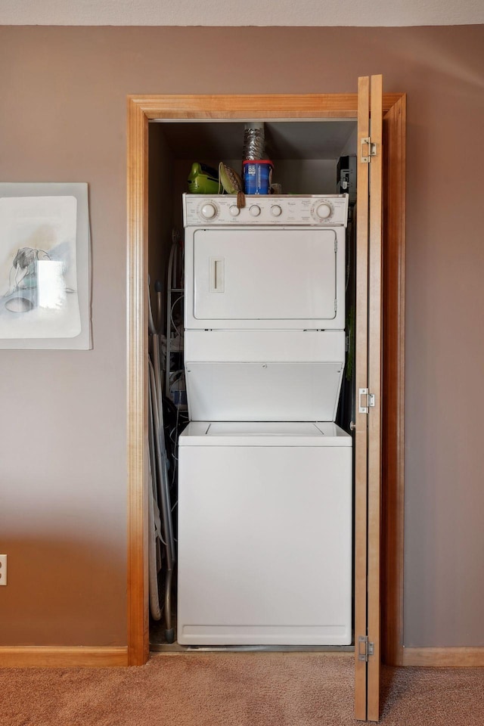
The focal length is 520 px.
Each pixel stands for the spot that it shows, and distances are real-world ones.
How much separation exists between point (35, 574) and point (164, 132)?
2242mm

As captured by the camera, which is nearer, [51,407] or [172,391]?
[51,407]

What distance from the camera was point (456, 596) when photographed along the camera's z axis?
2.05 metres

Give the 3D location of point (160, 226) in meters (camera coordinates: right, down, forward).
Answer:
(-0.44, -0.74, 2.84)

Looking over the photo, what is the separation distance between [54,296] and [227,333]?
2.48 ft

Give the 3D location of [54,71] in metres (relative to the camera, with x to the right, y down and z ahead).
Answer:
(-0.72, -1.12, 2.00)

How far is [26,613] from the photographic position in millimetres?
2055

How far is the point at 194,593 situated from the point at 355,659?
0.73 meters

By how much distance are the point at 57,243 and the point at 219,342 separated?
0.80 m

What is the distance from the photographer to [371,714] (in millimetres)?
1716

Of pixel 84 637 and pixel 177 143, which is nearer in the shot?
pixel 84 637

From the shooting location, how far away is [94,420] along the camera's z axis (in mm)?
2061

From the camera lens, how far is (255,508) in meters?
2.17

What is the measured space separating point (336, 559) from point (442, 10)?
84.0 inches

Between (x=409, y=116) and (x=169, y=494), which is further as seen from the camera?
(x=169, y=494)

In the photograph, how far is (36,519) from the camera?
6.76ft

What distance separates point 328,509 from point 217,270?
115cm

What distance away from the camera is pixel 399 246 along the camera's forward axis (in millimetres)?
2021

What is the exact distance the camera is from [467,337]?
2.04 meters

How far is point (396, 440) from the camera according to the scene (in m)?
2.04

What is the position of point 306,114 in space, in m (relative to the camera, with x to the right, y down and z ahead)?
(0.25, -0.96, 2.01)
